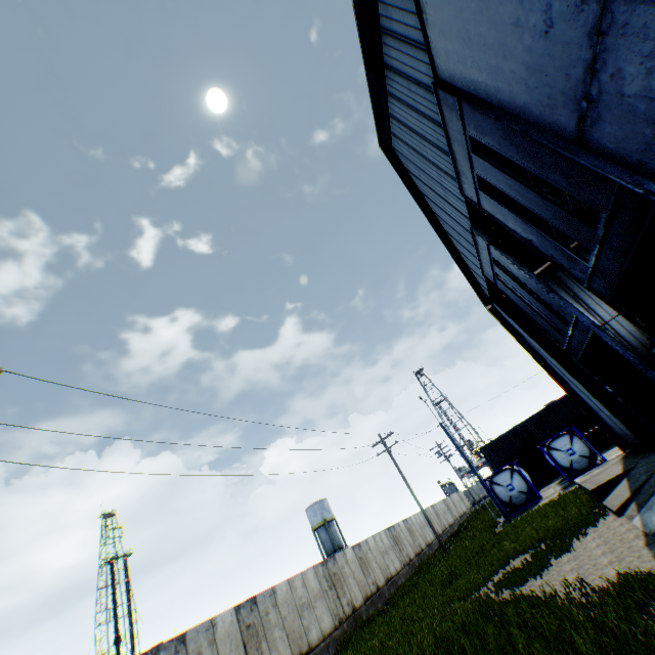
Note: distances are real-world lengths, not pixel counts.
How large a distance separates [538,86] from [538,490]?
34324 millimetres

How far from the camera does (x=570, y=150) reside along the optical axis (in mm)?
6375

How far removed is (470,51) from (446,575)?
20.8 meters

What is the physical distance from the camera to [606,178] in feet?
20.0

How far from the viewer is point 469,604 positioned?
34.1 ft

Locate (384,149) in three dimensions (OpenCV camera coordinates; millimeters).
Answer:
(2927, -9149, 16875)

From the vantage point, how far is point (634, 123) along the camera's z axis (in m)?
5.08

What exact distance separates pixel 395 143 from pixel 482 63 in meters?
9.20

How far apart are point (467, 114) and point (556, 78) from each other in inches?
119

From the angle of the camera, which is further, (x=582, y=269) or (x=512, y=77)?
(x=582, y=269)

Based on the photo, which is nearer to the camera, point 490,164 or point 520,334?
point 490,164

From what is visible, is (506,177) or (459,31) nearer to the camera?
(459,31)

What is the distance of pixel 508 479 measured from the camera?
2600cm

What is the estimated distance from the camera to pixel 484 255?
15.5m

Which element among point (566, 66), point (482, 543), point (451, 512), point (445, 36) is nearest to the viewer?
point (566, 66)

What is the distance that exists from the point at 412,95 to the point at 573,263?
7.23m

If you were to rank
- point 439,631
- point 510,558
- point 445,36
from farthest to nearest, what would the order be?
1. point 510,558
2. point 439,631
3. point 445,36

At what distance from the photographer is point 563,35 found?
16.6ft

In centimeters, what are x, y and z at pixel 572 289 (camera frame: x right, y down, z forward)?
(1572, -246, 2100)

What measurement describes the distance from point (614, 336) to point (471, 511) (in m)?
41.9

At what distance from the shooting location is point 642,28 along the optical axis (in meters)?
4.13

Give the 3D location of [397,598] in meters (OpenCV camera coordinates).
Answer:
(4.12, 15.90, 19.23)

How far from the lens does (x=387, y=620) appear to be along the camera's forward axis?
14.3m
